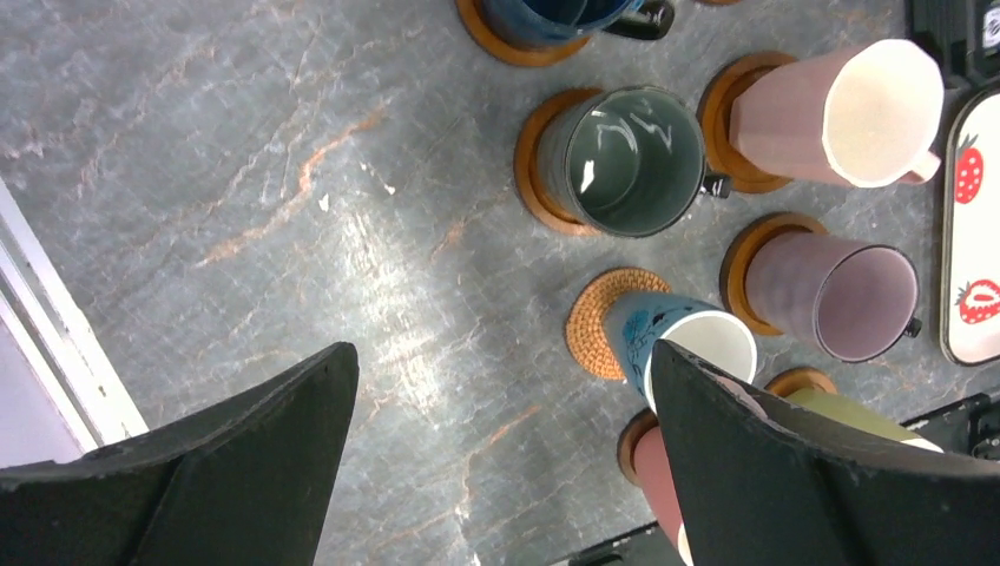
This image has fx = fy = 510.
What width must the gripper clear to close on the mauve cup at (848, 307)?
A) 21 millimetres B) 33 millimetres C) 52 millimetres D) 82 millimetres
D
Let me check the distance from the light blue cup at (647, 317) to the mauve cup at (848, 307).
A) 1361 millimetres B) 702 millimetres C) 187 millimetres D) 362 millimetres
C
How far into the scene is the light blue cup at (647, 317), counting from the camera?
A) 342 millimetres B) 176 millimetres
A
